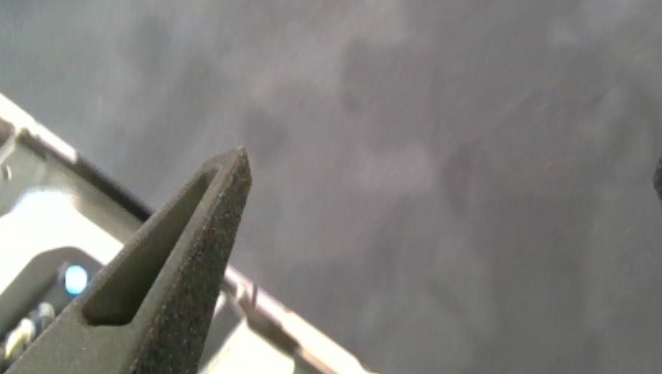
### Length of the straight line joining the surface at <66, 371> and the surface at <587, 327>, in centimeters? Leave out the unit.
31.6

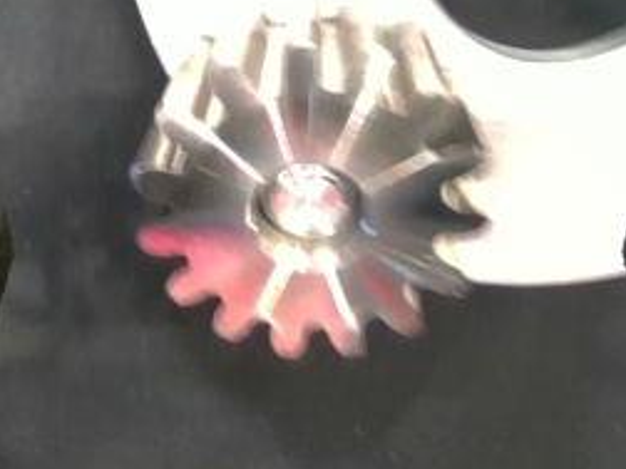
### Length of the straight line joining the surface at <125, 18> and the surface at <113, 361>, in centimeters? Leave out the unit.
7.9

